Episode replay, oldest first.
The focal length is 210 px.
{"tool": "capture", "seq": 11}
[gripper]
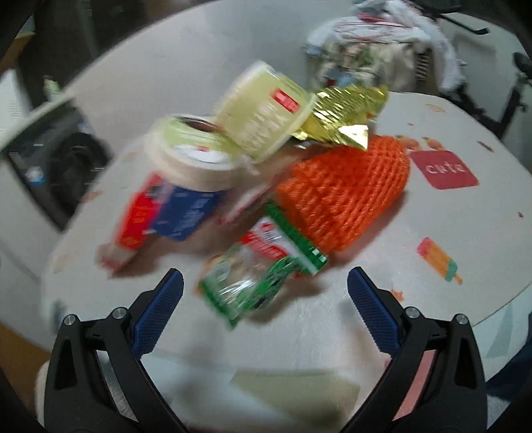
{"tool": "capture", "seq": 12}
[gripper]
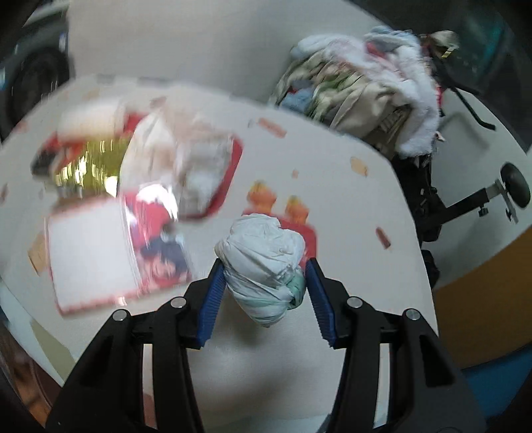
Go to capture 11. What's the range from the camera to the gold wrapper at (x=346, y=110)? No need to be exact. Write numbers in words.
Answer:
one hundred thirty-eight millimetres
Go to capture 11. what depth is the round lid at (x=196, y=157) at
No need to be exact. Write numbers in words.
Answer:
one hundred thirty-seven millimetres
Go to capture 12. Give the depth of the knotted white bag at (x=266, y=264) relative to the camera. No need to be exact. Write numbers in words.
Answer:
ninety-six millimetres
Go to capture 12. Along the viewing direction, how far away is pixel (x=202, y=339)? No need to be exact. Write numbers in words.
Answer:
sixty-five millimetres
